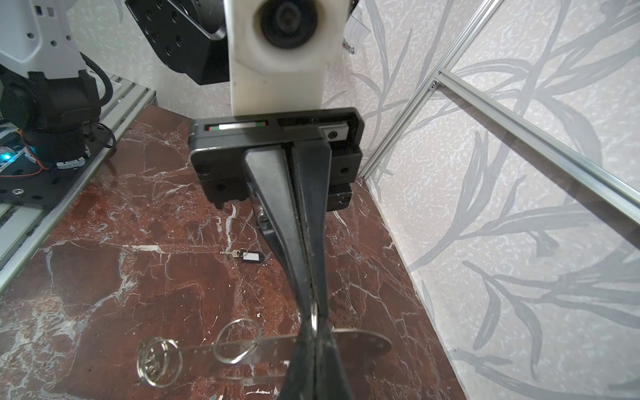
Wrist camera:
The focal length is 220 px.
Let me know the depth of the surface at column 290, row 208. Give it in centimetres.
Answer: 10.6 cm.
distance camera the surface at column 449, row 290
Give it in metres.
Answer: 0.552 m.
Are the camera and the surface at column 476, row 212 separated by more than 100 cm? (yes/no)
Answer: No.
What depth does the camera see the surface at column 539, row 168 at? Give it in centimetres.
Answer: 45.0 cm.
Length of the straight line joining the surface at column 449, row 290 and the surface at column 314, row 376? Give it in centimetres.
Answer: 61.2 cm.
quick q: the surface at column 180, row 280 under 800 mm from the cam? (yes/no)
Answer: Yes.
